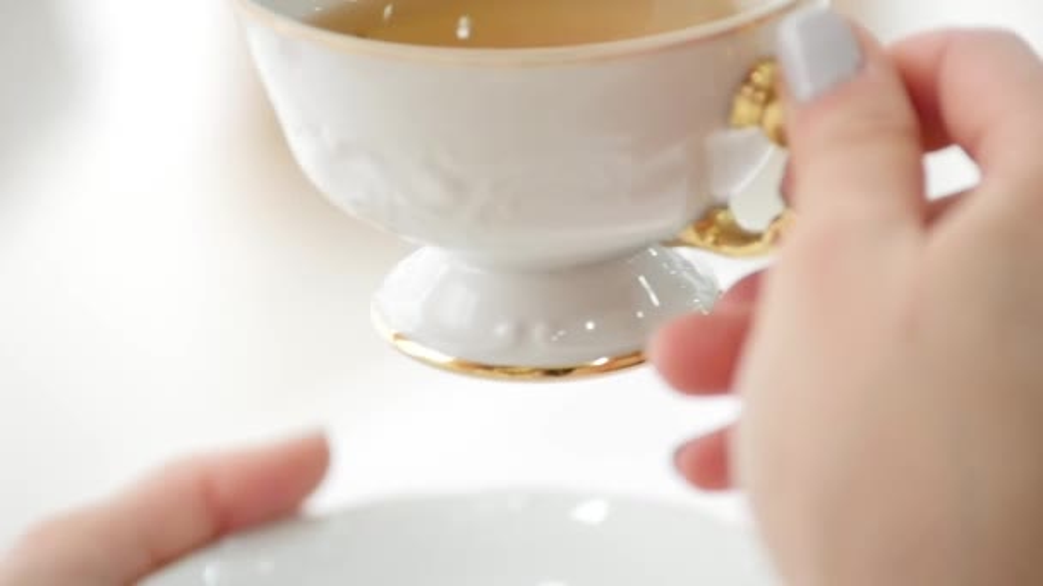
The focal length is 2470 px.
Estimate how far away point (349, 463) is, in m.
0.397
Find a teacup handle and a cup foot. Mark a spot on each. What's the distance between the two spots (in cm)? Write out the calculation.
Teacup handle: at (723, 216), depth ≈ 34.6 cm
Cup foot: at (537, 312), depth ≈ 35.9 cm
Gap in the image plane ≈ 2.9 cm
Depth gap = 35.9 - 34.6 = 1.3 cm
Total distance = √(gap in the image plane² + depth gap²) = √(2.9² + 1.3²) = 3.2 cm
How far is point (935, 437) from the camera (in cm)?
27.9
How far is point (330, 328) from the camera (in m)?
0.415
